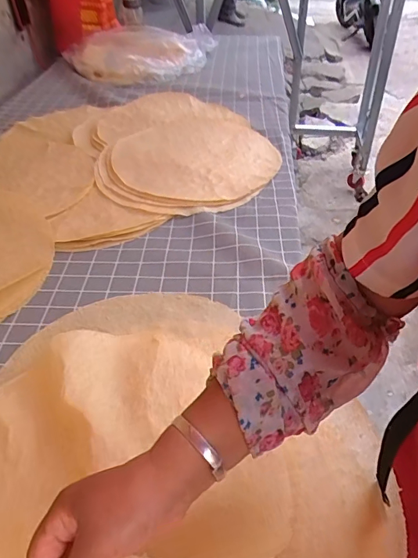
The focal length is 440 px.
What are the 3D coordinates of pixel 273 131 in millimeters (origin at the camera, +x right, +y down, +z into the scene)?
(162, -373, 1090)

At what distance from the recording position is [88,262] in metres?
0.72

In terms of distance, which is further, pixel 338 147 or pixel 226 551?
pixel 338 147

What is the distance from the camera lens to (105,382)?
1.667ft

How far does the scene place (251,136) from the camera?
3.428 feet

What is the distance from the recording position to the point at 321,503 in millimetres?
427

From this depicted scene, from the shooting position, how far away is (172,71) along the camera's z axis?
139.2 centimetres

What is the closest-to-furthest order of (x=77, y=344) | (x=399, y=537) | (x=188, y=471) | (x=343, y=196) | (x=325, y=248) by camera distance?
(x=188, y=471)
(x=325, y=248)
(x=399, y=537)
(x=77, y=344)
(x=343, y=196)

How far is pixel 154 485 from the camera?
12.02 inches

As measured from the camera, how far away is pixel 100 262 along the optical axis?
2.358ft

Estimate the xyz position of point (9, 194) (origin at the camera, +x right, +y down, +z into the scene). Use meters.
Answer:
(-0.374, -0.159, 0.827)

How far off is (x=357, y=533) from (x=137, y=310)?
1.266 ft

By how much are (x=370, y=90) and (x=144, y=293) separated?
2.09 meters

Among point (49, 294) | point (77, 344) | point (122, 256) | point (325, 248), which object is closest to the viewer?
point (325, 248)

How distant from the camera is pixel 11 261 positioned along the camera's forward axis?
2.330 feet

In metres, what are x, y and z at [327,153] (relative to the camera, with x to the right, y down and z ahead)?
(0.721, -0.764, 2.628)

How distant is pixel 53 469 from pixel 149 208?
19.69 inches

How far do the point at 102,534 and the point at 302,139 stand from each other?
100.81 inches

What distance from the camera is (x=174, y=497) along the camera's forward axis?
1.016ft

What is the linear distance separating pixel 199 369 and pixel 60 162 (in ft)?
2.12

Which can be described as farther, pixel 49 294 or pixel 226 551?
pixel 49 294

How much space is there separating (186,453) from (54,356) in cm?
27.1

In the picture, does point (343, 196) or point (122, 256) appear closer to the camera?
point (122, 256)
